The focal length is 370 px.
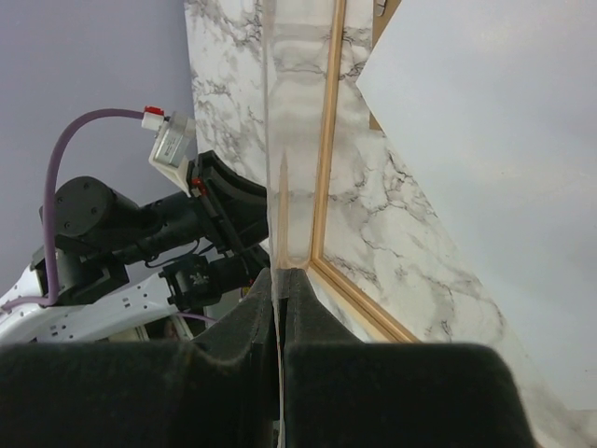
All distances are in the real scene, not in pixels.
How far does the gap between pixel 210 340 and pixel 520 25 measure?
239 millimetres

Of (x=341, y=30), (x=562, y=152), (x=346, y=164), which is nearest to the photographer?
(x=562, y=152)

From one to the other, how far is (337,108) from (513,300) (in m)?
0.23

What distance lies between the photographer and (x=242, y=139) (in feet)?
1.88

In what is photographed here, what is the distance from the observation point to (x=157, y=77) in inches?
27.98

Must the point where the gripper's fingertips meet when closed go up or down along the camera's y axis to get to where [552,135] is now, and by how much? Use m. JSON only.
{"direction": "up", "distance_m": 0.071}

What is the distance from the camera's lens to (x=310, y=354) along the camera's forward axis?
3.3 centimetres

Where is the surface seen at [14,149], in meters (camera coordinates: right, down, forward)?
(-0.508, -0.135, 0.641)

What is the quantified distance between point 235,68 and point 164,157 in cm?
25.6

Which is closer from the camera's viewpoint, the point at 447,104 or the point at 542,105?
the point at 542,105

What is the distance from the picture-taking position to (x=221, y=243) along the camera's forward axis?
398mm

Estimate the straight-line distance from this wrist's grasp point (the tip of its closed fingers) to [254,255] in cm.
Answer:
48.2

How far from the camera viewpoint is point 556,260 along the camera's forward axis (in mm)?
223

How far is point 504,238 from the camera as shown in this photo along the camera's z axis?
248 millimetres

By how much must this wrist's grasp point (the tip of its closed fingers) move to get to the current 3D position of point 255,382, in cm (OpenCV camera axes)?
(-0.1, 0.4, -9.3)

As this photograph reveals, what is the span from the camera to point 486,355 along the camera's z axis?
0.03 meters

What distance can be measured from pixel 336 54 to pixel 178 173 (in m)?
0.18

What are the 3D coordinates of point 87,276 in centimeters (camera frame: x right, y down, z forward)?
(-22.1, 5.2, 37.6)

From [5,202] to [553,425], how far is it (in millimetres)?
853

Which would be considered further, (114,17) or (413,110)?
(114,17)

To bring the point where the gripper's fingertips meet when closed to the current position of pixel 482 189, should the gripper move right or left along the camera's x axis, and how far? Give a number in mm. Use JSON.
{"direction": "right", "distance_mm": 132}

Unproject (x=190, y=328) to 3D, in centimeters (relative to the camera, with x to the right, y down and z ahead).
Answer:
(-82.3, 76.1, 272.5)

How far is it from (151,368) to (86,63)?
2.530 feet

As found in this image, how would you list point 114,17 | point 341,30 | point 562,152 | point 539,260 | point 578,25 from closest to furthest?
point 578,25 < point 562,152 < point 539,260 < point 341,30 < point 114,17

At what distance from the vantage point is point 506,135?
22.9 cm

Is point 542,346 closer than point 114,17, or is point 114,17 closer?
point 542,346

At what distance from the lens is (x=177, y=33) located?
694 millimetres
